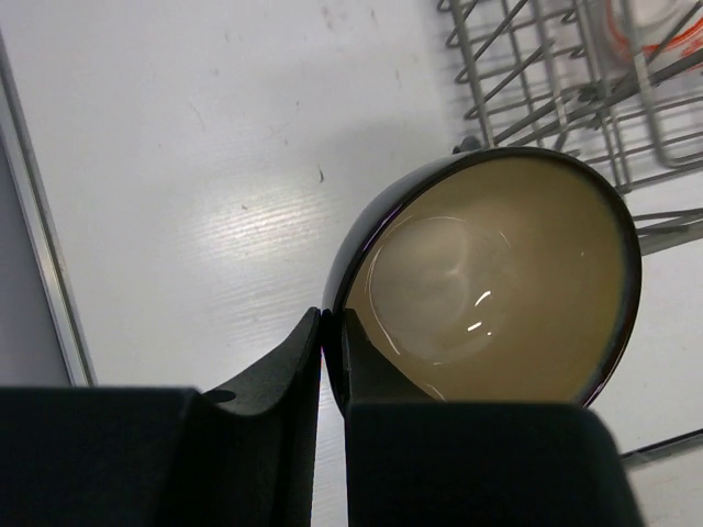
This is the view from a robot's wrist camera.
[request] Work out how far point [232, 69] is from the camera's viewpoint. Give it in cm.
[reply] 35.9 cm, roughly.
[request] camera to point [205, 402] distance pls
Give it in cm.
[reply] Maybe 3.4 cm.
[request] How far from point [601, 219] is point [252, 384], in cm?
[reply] They're about 14.3 cm apart.
